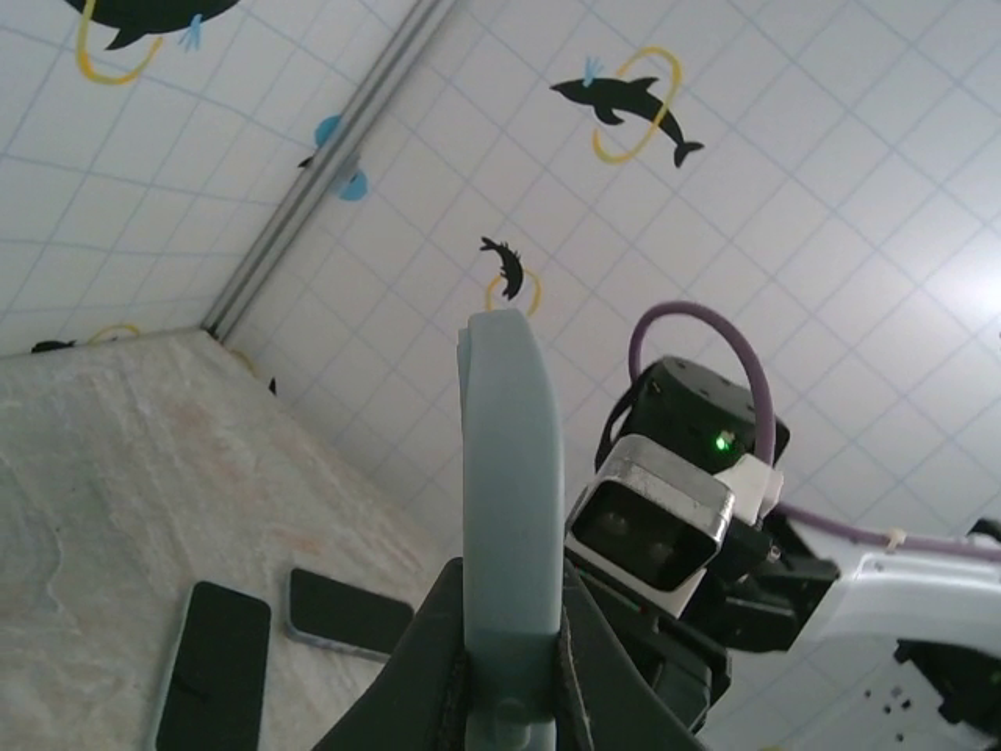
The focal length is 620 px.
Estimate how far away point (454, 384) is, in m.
0.82
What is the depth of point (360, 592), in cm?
60.9
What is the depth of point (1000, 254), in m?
0.68
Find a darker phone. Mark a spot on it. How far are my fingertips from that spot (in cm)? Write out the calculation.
Where the fingertips would meet: at (507, 589), depth ≈ 9.6 cm
Darker phone: at (213, 703), depth ≈ 42.5 cm
Forward = object depth − fingertip depth = 42.5 − 9.6 = 32.9 cm
Right of the fingertips ≈ -20.1 cm
Down from the fingertips ≈ 19.4 cm
Total distance = √(forward² + right² + down²) = √(32.9² + (-20.1)² + 19.4²) = 43.2 cm
